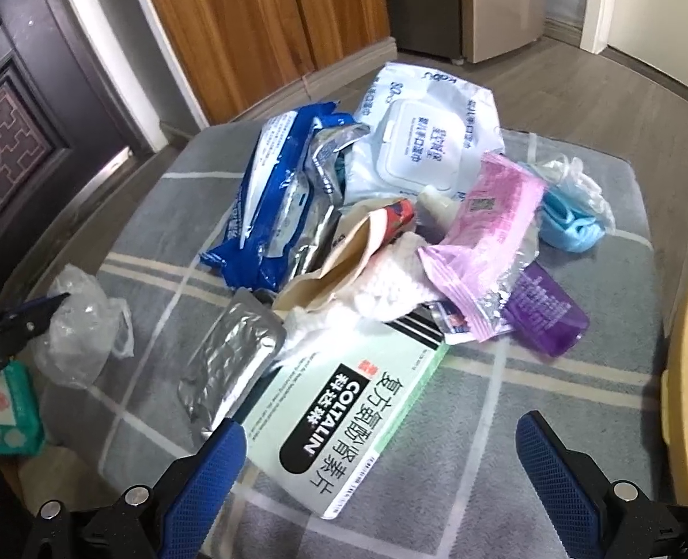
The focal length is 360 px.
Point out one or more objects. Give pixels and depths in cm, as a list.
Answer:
- bag [82,328]: 16.2 cm
- green COLTALIN box [347,420]: 17.0 cm
- white wipes pack [428,132]: 26.6 cm
- pink wrapper [486,218]: 16.5 cm
- blue wipes pack [272,195]: 25.6 cm
- purple bottle [545,310]: 16.5 cm

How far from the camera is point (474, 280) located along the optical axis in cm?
15.9

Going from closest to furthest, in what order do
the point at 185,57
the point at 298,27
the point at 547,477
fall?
the point at 547,477
the point at 185,57
the point at 298,27

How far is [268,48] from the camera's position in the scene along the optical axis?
662mm

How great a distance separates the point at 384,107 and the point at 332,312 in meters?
0.19

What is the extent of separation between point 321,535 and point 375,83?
1.098 feet

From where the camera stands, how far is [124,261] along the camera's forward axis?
318mm

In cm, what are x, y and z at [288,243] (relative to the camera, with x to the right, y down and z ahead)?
(-3.9, -2.6, 24.9)

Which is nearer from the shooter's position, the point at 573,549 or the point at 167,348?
the point at 573,549

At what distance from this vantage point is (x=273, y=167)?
0.26 metres

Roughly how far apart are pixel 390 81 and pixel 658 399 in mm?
321

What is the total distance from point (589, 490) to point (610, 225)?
18.9 centimetres

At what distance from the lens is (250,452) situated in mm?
172

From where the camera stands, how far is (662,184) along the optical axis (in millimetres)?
514

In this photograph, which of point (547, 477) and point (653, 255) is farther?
point (653, 255)

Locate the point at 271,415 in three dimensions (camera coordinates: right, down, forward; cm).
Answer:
(-4.1, 7.3, 18.2)

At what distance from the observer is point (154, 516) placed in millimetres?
60

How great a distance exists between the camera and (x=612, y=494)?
53 millimetres
